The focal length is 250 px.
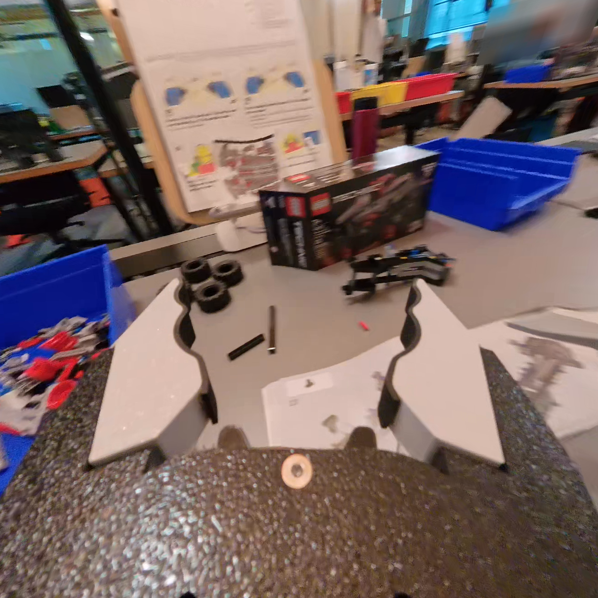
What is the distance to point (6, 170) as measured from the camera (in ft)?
4.20

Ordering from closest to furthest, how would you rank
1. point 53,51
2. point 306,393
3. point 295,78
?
point 306,393 → point 295,78 → point 53,51

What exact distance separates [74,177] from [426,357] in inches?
87.36

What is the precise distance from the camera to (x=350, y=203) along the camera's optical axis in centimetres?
40.4

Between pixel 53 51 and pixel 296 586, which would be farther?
pixel 53 51

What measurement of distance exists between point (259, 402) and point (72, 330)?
0.34 metres

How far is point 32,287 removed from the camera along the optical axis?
365mm

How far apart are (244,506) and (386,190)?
465 millimetres

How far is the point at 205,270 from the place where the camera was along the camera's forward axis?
46.5 centimetres

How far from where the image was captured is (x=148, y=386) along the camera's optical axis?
7.1 cm

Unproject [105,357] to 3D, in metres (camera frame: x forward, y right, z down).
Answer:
(0.080, -0.062, 0.019)

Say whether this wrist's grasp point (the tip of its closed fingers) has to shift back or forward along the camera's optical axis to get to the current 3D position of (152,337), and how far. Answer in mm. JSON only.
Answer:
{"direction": "back", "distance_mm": 65}

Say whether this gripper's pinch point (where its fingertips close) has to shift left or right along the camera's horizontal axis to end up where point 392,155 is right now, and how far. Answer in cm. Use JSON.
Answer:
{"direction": "right", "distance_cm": 16.7}

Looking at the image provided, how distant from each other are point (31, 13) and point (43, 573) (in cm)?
688.4

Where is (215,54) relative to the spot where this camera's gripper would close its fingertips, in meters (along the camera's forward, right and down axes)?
(0.258, -0.137, -0.386)

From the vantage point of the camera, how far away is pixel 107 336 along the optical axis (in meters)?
0.38

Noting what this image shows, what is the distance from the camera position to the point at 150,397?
0.223 ft

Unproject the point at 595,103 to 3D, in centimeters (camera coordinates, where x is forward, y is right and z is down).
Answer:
(249.4, 295.2, -194.6)

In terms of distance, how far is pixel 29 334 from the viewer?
1.288 feet

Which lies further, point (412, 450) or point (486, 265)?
point (486, 265)

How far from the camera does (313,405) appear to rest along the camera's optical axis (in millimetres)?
270

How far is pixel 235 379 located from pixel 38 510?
26.5 centimetres

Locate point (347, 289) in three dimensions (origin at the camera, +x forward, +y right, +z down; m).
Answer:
(0.370, 0.071, -0.014)

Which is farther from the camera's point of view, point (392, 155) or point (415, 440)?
point (392, 155)

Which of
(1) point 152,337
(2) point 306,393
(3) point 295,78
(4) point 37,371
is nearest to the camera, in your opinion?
(1) point 152,337

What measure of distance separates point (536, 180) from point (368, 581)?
0.77 metres

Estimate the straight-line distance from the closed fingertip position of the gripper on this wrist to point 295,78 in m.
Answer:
0.48
